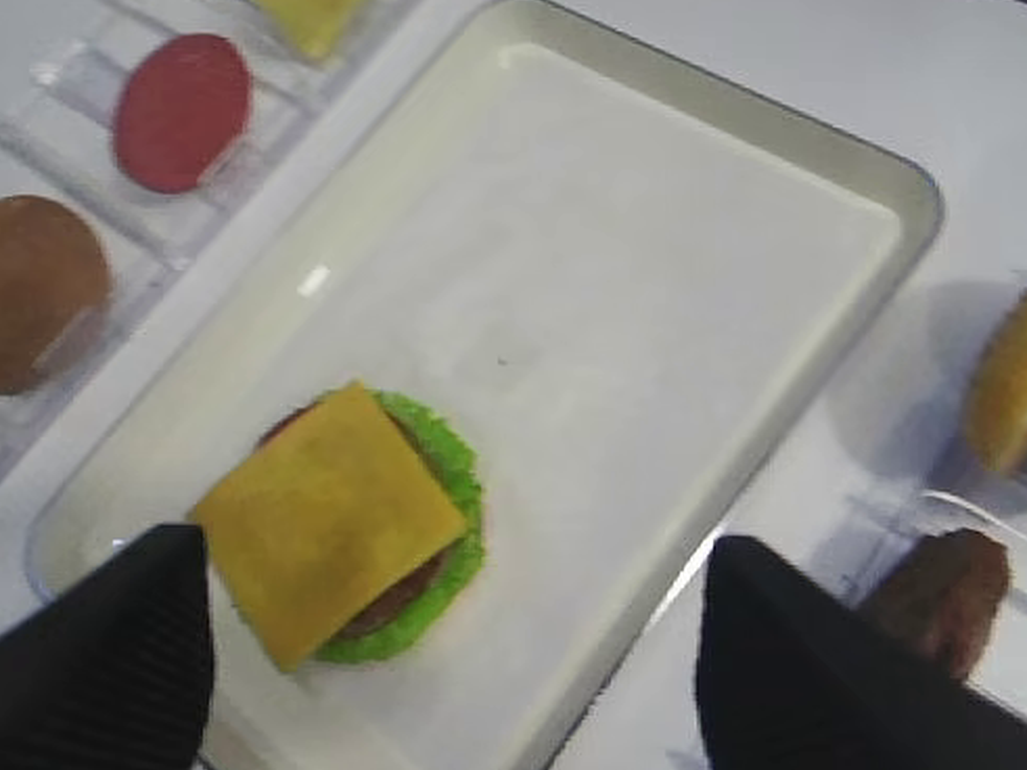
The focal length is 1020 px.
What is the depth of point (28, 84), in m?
0.623
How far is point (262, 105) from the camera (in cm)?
56.8
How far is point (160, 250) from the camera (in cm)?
54.3
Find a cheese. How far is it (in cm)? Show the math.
Location: (335, 509)
Endpoints: (231, 594), (413, 450)
Span in pixels = √((413 − 231)² + (594 − 450)²) = 232 px
Physical span ≈ 9.2 cm
Distance = focal length × physical span ÷ span in pixels = 1020 × 9.2 ÷ 232 = 40.4 cm
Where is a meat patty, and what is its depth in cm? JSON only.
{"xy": [936, 603], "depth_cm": 30.8}
